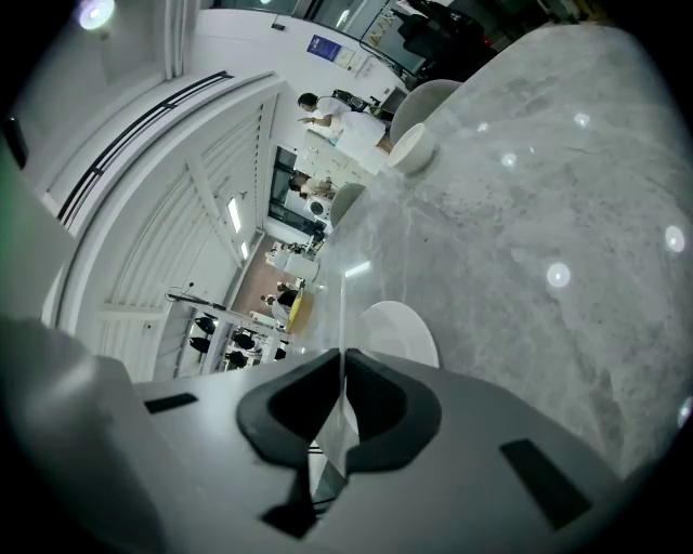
How far apart, point to point, are the surface at (391, 347) and the plate @ (399, 331)? Measure in mm.

approx. 21 mm

Can you tell how far the plate @ (399, 331) is from the camera? Measure in mm.

approx. 163 mm

900 mm — is the surface at (302, 346) closer than that to the camera? Answer yes or no.

yes

